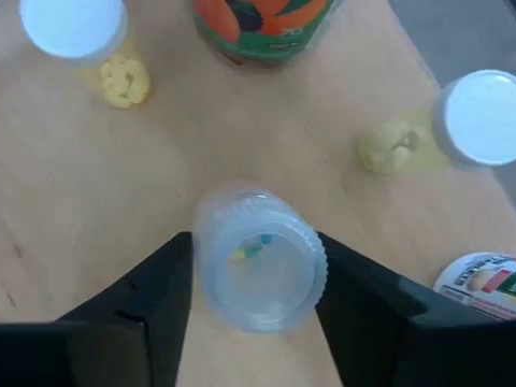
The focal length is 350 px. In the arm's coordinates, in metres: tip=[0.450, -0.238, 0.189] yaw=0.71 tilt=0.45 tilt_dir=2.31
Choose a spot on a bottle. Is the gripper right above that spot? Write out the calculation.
Bottle: at (476, 130)
Going straight down, the gripper lands at: (258, 251)
Offset right in the picture ≈ 0.058 m
Offset up in the picture ≈ 0.034 m
Picture right, in the arm's axes = (cos(yaw), sin(yaw)) = (cos(0.71), sin(0.71)) = (0.758, 0.652)
Picture up, in the arm's axes = (-sin(yaw), cos(yaw)) = (-0.652, 0.758)
Move = offset right × picture right + offset up × picture up = 0.058 × (0.758, 0.652) + 0.034 × (-0.652, 0.758) = (0.022, 0.064) m
Goal = tip + move = (0.450, -0.238) + (0.022, 0.064) = (0.472, -0.174) m
Distance to move = √(0.022² + 0.064²) = 0.068 m
Lined up (within 0.02 m)? 0.068 ≥ 0.02, so no
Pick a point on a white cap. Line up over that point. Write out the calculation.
White cap: at (74, 28)
Going straight down, the gripper lands at: (258, 251)
Offset right in the picture ≈ -0.051 m
Offset up in the picture ≈ 0.059 m
Picture right, in the arm's axes = (cos(yaw), sin(yaw)) = (cos(0.71), sin(0.71)) = (0.758, 0.652)
Picture up, in the arm's axes = (-sin(yaw), cos(yaw)) = (-0.652, 0.758)
Move = offset right × picture right + offset up × picture up = -0.051 × (0.758, 0.652) + 0.059 × (-0.652, 0.758) = (-0.077, 0.011) m
Goal = tip + move = (0.450, -0.238) + (-0.077, 0.011) = (0.373, -0.227) m
Distance to move = √((-0.077)² + 0.011²) = 0.078 m
Lined up before moving (within 0.02 m)? 0.078 ≥ 0.02, so no
